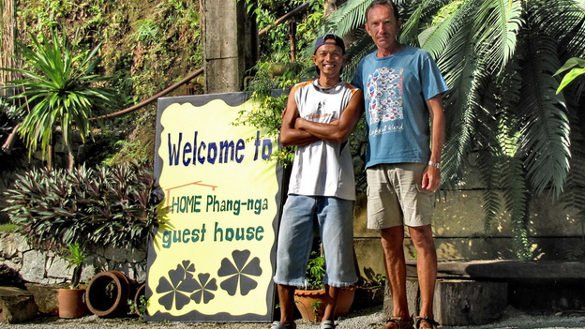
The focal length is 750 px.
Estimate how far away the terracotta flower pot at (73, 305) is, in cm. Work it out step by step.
Opposite edges: (71, 288), (71, 318)
Actual size ≈ 22.3 cm
Apparent size = 318 − 288 = 30 px
Distance = focal length × actual size ÷ apparent size = 750 × 22.3 ÷ 30 = 557.5 cm
